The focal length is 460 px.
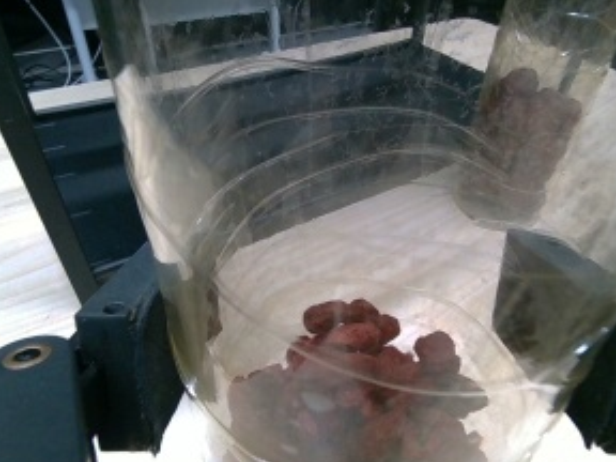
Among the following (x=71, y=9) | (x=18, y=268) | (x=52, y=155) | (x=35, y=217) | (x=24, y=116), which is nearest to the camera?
(x=24, y=116)

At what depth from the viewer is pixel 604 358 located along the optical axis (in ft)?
0.242

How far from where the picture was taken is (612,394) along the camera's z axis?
72 millimetres

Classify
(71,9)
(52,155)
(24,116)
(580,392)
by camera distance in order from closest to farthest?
(580,392)
(24,116)
(52,155)
(71,9)

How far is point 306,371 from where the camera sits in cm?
6.3

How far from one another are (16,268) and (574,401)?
10.17 inches

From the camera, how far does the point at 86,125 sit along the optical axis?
349mm

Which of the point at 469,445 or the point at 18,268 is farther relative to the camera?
the point at 18,268

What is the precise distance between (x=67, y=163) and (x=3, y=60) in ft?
0.550

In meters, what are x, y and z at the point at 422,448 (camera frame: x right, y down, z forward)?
(0.017, 0.032, 0.067)

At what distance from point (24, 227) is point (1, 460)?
0.259 metres

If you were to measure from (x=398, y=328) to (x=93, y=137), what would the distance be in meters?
0.331

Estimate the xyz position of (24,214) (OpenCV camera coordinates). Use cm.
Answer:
(-17.0, -1.0, 27.8)

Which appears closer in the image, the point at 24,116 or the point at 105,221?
the point at 24,116

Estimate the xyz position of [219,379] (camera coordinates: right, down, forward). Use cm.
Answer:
(-1.4, 2.3, 7.2)

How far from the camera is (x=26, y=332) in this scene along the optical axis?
0.212 meters

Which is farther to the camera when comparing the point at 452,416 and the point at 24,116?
the point at 24,116

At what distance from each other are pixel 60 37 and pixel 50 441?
2.273 meters

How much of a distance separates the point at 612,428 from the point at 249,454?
5.9cm

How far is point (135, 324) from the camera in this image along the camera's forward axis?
0.070 metres

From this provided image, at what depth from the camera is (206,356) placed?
0.234 feet

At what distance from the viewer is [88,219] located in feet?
0.849

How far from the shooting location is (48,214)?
18.7 centimetres
